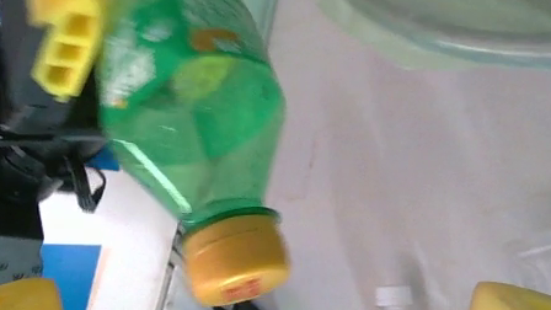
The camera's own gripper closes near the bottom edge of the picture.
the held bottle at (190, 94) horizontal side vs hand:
left
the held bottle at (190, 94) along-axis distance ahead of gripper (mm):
65
